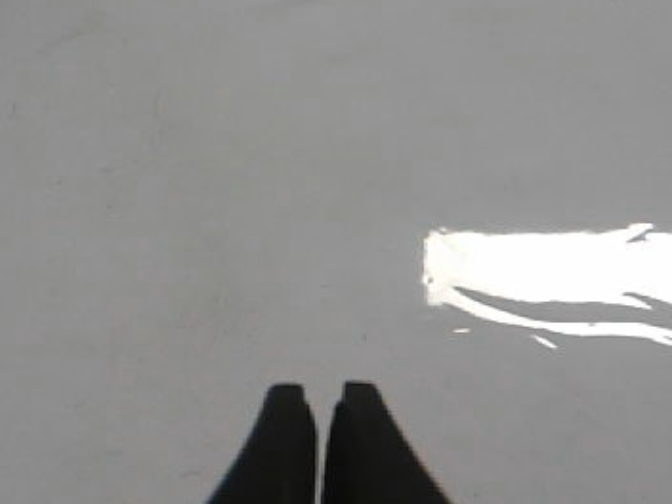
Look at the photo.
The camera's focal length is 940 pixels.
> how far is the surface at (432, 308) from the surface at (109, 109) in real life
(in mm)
123 mm
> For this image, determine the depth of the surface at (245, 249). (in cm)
27.6 cm
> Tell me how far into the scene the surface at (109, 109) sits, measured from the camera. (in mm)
301 mm
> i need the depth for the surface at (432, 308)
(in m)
0.267 m
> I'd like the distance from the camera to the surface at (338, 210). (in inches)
11.1 in
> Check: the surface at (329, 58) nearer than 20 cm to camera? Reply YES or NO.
NO
